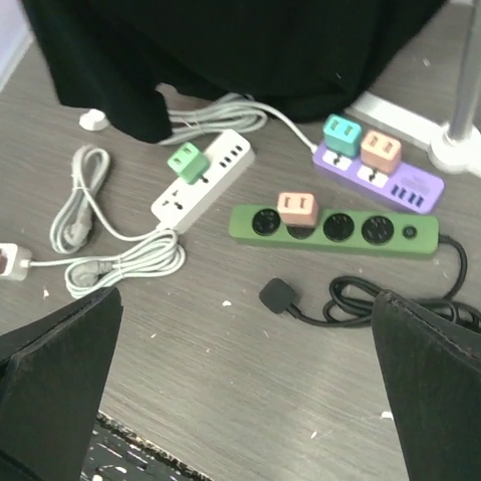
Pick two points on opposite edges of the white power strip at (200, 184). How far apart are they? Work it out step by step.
Real size ≈ 16.7 cm
Opposite edges: (159, 227), (245, 139)
Apparent size = sqrt((245 - 159)^2 + (227 - 139)^2) = 123 px
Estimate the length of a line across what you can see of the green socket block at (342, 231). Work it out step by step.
Real size ≈ 24.5 cm
Opposite edges: (229, 225), (437, 236)
Apparent size = sqrt((437 - 229)^2 + (236 - 225)^2) = 208 px
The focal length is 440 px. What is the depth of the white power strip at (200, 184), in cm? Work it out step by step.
Depth = focal length * real size / apparent size = 440 * 16.7 / 123 = 59.7 cm
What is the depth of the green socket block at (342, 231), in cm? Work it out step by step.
Depth = focal length * real size / apparent size = 440 * 24.5 / 208 = 51.8 cm
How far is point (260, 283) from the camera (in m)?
0.548
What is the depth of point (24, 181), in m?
0.709
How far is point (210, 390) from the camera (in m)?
0.524
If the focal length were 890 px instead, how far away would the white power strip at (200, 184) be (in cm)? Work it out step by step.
Depth = focal length * real size / apparent size = 890 * 16.7 / 123 = 120.8 cm
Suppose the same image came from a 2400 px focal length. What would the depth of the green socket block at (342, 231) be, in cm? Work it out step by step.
Depth = focal length * real size / apparent size = 2400 * 24.5 / 208 = 282.7 cm
